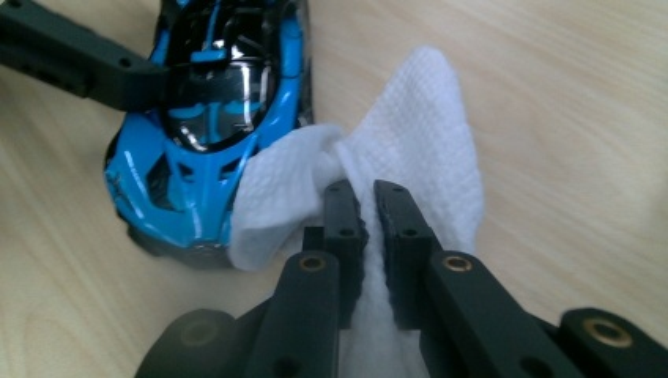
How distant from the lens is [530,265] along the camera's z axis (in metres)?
0.109

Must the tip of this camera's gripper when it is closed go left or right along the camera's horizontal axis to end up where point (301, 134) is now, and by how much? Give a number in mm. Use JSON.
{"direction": "left", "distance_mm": 18}

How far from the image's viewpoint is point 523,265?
109 millimetres

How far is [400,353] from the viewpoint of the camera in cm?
7.4

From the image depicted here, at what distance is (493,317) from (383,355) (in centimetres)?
3.1

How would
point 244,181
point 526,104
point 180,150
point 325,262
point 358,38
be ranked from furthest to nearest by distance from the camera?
1. point 358,38
2. point 526,104
3. point 180,150
4. point 244,181
5. point 325,262

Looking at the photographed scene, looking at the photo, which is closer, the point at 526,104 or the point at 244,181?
the point at 244,181

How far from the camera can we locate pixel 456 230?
0.089 meters

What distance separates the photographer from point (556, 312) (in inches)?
4.01

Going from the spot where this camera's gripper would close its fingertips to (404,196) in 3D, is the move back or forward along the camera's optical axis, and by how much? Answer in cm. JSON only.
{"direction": "back", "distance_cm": 2.5}

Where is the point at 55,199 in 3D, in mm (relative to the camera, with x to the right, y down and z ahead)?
(-106, 4, 130)

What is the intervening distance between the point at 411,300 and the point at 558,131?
0.347ft

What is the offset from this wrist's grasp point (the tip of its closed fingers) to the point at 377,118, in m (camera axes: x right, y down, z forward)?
(0.007, -0.031, 0.010)

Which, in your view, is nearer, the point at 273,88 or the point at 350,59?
the point at 273,88

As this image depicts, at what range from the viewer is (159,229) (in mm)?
101

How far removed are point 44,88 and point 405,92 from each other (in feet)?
0.552

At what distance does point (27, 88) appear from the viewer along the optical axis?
16.2 centimetres

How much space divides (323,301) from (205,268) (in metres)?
0.070

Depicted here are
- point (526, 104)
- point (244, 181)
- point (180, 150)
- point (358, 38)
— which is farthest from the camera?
point (358, 38)

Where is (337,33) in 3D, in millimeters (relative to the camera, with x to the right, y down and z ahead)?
(2, -78, 172)

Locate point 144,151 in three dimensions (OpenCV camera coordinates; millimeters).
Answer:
(-60, -12, 109)

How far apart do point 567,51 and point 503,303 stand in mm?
156

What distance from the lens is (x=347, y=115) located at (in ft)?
0.473

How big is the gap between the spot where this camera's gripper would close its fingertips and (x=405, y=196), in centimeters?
2.7

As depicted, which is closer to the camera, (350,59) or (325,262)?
(325,262)

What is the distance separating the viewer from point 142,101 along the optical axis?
0.109 metres

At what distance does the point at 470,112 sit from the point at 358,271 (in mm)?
99
